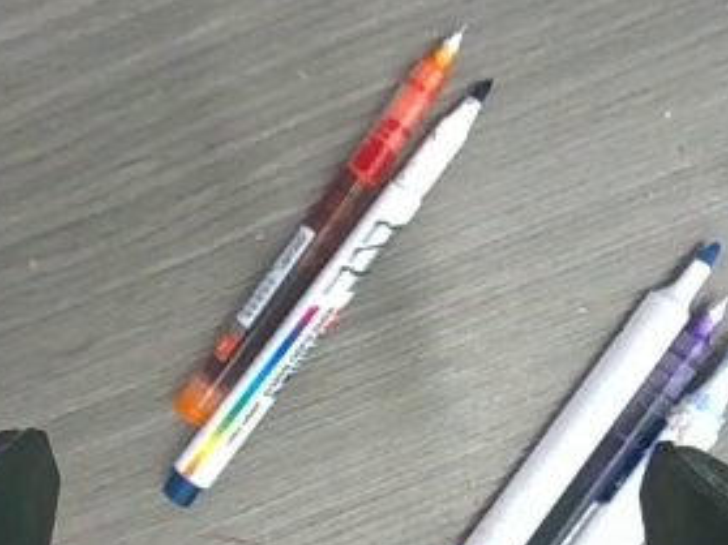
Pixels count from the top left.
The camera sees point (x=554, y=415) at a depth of 0.302 m.
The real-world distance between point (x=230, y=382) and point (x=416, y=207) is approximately 0.065 m.
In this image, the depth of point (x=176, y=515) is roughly 0.295 m.
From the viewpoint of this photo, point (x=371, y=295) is 0.297 m away.
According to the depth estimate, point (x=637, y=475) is 0.295 m from the camera.
